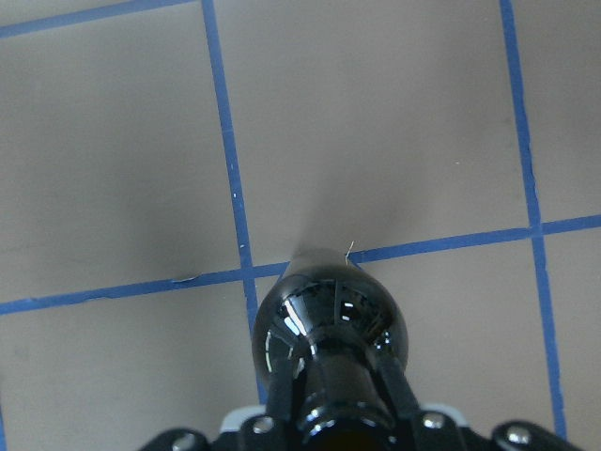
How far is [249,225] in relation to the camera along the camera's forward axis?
369 millimetres

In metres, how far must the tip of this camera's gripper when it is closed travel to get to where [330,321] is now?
0.03

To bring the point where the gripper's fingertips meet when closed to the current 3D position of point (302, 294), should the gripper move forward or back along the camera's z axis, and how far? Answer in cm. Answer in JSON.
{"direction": "forward", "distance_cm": 4.5}

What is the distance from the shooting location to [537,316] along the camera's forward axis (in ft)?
1.17

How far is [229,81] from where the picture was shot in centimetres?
36.7

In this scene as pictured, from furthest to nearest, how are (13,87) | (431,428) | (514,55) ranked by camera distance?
(13,87) → (514,55) → (431,428)

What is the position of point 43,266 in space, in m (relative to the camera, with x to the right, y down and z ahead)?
(-0.230, 0.038, 0.379)

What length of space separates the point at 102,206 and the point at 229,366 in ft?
0.58

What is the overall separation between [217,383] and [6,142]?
0.920 feet

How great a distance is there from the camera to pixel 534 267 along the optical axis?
0.36 m

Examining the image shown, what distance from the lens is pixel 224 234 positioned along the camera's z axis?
37.0 cm

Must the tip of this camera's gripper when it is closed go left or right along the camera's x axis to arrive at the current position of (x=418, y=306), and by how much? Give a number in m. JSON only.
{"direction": "right", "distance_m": 0.083}

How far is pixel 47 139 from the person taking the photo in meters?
0.38

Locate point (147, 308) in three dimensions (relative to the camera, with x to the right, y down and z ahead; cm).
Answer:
(-13.7, 7.4, 37.5)

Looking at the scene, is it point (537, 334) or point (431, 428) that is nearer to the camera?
point (431, 428)

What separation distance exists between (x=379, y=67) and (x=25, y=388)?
16.37 inches

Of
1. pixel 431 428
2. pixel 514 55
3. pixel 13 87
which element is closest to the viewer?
pixel 431 428

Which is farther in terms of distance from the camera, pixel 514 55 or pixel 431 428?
pixel 514 55

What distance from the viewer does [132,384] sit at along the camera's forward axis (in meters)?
0.38

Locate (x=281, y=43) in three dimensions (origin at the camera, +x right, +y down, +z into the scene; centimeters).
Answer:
(-2.1, -15.0, 36.4)

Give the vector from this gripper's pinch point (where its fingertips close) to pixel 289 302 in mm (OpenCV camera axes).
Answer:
(-19, -23, 45)

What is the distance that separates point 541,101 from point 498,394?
0.24m

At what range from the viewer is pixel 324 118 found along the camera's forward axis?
1.193 ft

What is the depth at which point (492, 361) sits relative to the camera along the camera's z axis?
361 mm

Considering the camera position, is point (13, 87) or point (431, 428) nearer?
point (431, 428)

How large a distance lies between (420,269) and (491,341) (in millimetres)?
84

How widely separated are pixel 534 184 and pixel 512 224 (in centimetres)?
3.7
